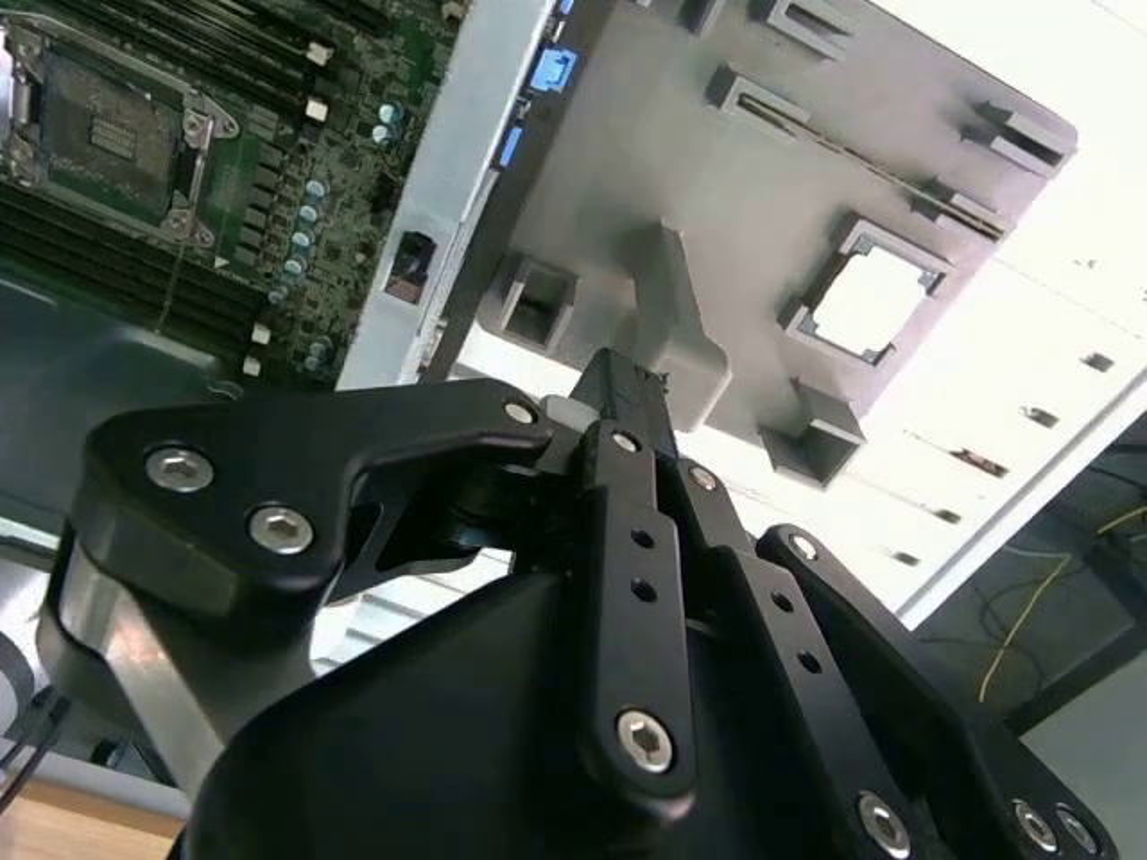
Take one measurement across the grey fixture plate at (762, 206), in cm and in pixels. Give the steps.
Physical span: about 21.2 cm
Edges: (571, 104), (946, 308)
Span in the image = sqrt((946 - 571)^2 + (308 - 104)^2) = 427 px
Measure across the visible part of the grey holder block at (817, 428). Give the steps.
Physical span: about 5.0 cm
Edges: (786, 475), (837, 400)
Span in the image = sqrt((837 - 786)^2 + (475 - 400)^2) = 91 px
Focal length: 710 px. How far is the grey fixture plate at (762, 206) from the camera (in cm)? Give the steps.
Depth = focal length * physical span / span in the image = 710 * 21.2 / 427 = 35.3 cm
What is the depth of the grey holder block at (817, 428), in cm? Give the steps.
Depth = focal length * physical span / span in the image = 710 * 5.0 / 91 = 39.0 cm
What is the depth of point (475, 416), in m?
0.107
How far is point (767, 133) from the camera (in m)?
0.298
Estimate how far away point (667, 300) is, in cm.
26.6
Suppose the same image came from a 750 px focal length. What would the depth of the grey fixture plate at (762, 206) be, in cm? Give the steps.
Depth = focal length * physical span / span in the image = 750 * 21.2 / 427 = 37.2 cm
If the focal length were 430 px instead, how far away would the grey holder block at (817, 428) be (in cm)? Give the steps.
Depth = focal length * physical span / span in the image = 430 * 5.0 / 91 = 23.6 cm
